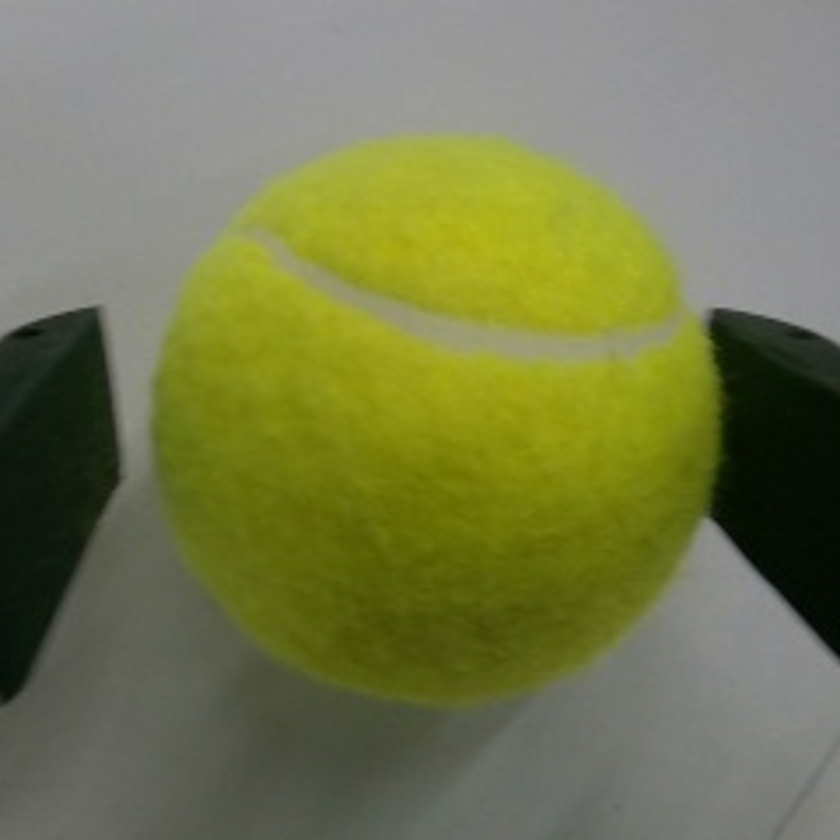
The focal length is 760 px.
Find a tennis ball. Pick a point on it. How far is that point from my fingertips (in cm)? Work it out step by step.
Where the fingertips would meet: at (386, 387), depth ~ 10.8 cm
Tennis ball: at (439, 386), depth ~ 7.0 cm
Forward = object depth - fingertip depth = 7.0 - 10.8 = -3.8 cm
Right of the fingertips ~ 0.3 cm
Down from the fingertips ~ 0.2 cm
Total distance = sqrt(forward**2 + right**2 + down**2) = sqrt((-3.8)**2 + 0.3**2 + 0.2**2) = 3.8 cm
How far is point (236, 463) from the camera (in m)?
0.069
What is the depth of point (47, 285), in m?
0.123
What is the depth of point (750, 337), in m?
0.093
